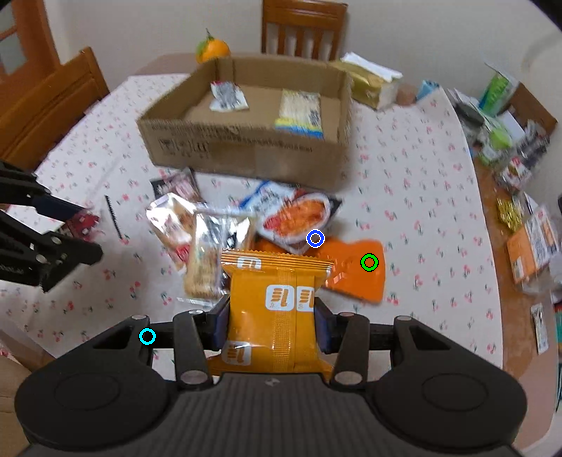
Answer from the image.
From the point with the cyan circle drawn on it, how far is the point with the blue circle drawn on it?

182 millimeters.

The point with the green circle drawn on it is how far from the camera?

248 millimeters.

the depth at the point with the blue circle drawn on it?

237 millimeters.

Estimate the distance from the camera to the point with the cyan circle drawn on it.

79 millimeters.

